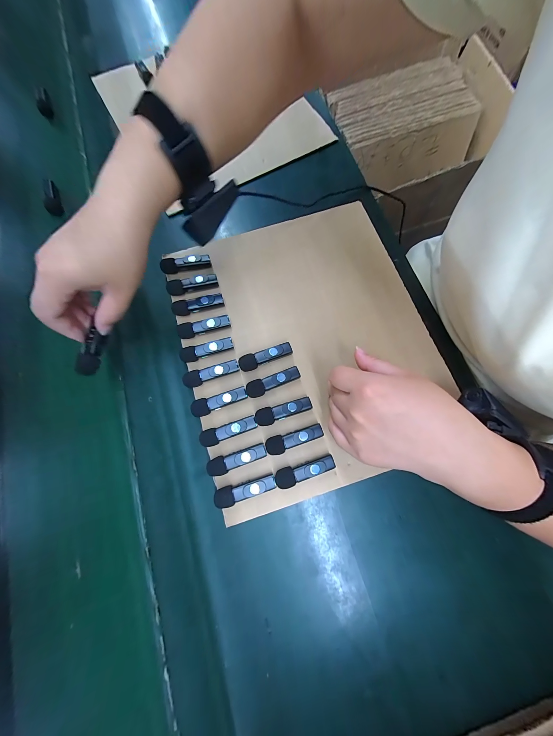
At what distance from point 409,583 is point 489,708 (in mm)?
107

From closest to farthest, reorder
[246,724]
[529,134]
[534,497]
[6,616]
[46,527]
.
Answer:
[529,134]
[534,497]
[246,724]
[6,616]
[46,527]

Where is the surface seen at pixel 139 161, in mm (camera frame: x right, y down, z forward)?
(-108, -163, 189)

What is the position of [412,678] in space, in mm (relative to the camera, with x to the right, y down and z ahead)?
(126, 289, 222)

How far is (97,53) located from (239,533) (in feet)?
3.269

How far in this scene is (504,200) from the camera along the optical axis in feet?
0.568

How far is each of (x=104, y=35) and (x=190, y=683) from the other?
1.112 meters

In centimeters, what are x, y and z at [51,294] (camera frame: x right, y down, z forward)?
(-18.4, -6.0, 19.6)

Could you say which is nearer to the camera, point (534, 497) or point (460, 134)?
point (534, 497)

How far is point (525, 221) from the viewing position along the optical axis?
168mm

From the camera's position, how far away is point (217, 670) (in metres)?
0.226

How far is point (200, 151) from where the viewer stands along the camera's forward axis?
202 millimetres

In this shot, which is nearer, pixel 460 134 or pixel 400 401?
pixel 400 401

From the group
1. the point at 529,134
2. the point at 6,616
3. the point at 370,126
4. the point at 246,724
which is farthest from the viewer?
the point at 6,616

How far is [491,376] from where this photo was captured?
231mm

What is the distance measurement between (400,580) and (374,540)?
1.64 inches

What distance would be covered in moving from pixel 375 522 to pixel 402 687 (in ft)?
0.444

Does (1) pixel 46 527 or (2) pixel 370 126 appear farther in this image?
(1) pixel 46 527

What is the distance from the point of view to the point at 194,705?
0.736 ft

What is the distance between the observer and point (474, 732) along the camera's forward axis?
0.682 feet

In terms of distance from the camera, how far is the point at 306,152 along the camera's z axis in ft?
1.231

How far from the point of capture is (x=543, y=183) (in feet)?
0.503

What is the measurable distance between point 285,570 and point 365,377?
216mm
